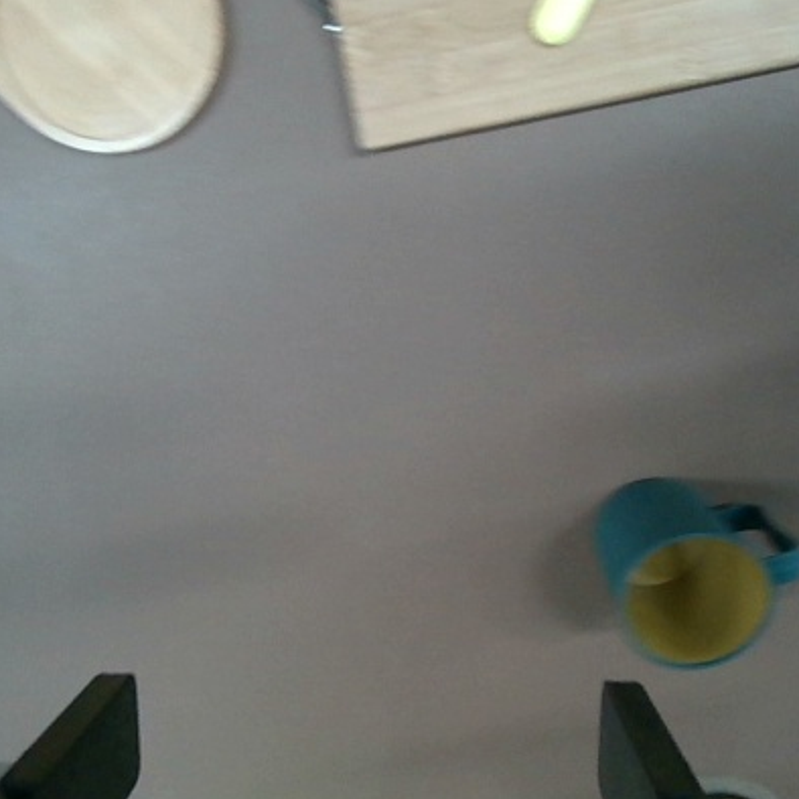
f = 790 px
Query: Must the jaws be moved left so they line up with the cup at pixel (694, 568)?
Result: no
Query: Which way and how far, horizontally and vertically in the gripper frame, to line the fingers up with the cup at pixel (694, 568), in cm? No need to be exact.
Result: 18 to the right, 6 down
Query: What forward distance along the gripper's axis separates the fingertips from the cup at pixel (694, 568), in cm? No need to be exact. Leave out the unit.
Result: 32
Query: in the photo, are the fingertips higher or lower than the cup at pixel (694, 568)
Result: lower
